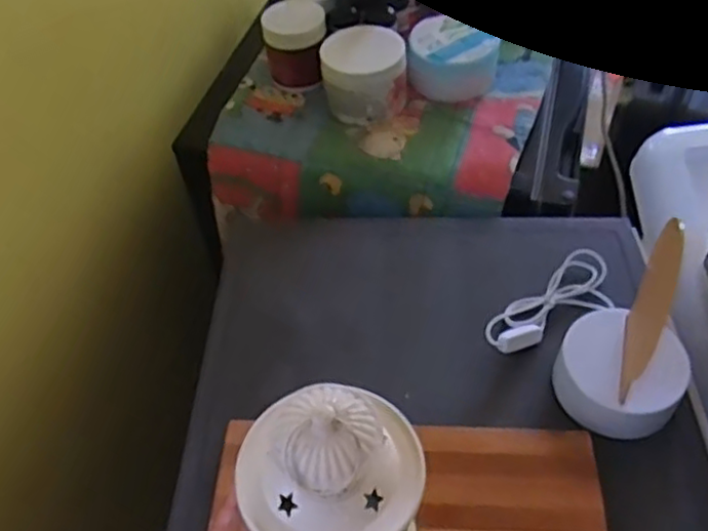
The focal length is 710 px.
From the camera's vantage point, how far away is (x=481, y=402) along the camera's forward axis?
0.581 meters

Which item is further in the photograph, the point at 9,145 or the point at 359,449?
the point at 9,145

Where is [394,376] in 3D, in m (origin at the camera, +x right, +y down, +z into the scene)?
(0.034, 0.092, 0.589)

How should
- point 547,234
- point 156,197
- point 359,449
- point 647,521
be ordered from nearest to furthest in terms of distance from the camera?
point 359,449 < point 647,521 < point 547,234 < point 156,197

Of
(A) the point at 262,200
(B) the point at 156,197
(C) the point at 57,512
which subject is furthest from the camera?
(B) the point at 156,197

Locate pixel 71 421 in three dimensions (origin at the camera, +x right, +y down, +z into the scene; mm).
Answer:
(-342, 189, 859)

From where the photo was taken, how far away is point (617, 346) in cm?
55.1

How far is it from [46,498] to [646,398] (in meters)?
0.690

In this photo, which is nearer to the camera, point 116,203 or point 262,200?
point 262,200

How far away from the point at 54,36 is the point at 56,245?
227mm

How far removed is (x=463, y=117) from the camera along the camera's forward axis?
77.0 centimetres

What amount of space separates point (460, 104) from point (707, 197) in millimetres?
272

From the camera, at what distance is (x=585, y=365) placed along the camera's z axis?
1.797 ft

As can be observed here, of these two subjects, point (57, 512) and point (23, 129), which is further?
point (57, 512)

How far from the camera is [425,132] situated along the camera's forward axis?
2.492 feet

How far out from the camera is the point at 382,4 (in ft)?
2.589

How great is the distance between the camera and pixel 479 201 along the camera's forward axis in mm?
710

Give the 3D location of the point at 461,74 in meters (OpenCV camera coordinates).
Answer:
(0.118, -0.210, 0.781)

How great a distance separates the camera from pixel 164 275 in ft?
3.168

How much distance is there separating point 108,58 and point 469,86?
0.424m

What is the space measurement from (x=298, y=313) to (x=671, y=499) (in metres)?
0.330

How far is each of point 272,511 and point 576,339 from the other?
0.949 feet

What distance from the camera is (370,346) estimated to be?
1.988 ft
